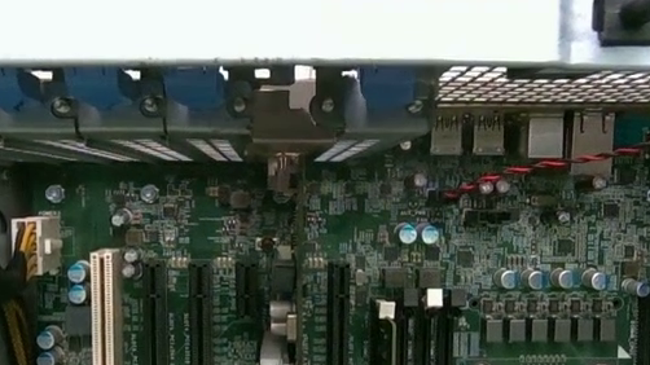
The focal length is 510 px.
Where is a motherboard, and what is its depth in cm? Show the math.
Pixel: (479, 311)
Endpoints: (38, 299), (642, 317)
Size in pixels = √((642 - 38)² + (317 - 299)²) = 604 px
Real size ≈ 27.6 cm
Distance = focal length · real size / size in pixels = 510 · 27.6 / 604 = 23.3 cm
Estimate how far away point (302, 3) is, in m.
0.076
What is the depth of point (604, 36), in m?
0.078
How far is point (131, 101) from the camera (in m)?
0.112
